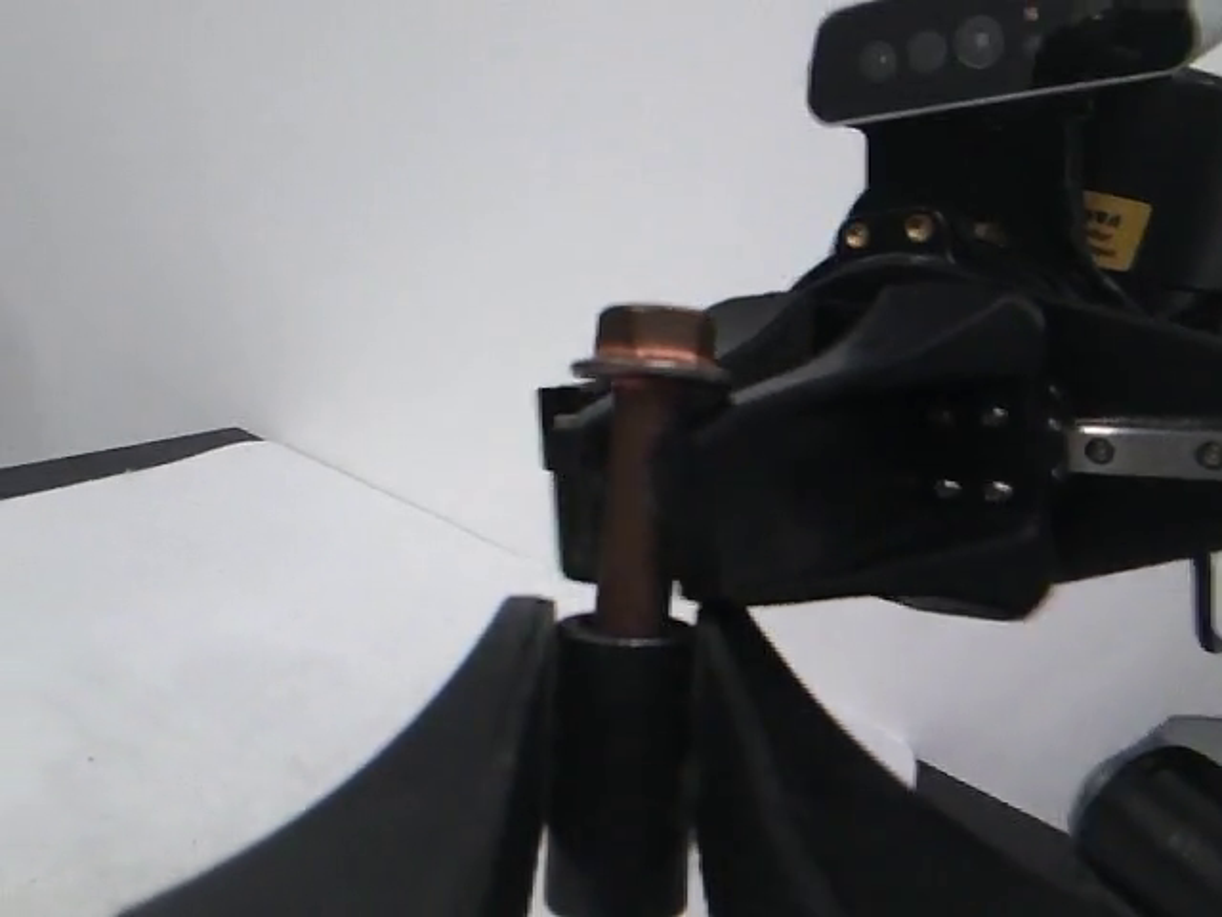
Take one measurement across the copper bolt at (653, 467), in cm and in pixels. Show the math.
Physical size ≈ 3.8 cm
Endpoints: (641, 303), (665, 622)
Apparent size = √((665 − 641)² + (622 − 303)²) = 320 px
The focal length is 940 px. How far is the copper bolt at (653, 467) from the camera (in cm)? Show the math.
Distance from the camera = focal length × physical size / apparent size = 940 × 3.8 / 320 = 11.2 cm
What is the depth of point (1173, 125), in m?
0.186
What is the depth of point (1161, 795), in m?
0.398
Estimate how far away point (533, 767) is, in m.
0.097
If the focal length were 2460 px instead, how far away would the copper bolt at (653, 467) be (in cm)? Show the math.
Distance from the camera = focal length × physical size / apparent size = 2460 × 3.8 / 320 = 29.2 cm
